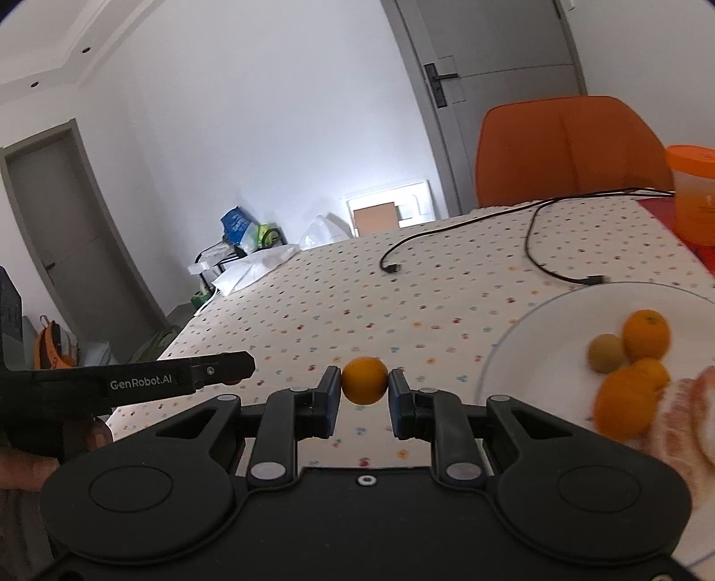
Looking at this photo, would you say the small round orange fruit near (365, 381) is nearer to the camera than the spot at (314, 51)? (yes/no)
yes

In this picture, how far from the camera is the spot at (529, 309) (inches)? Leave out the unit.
10.8

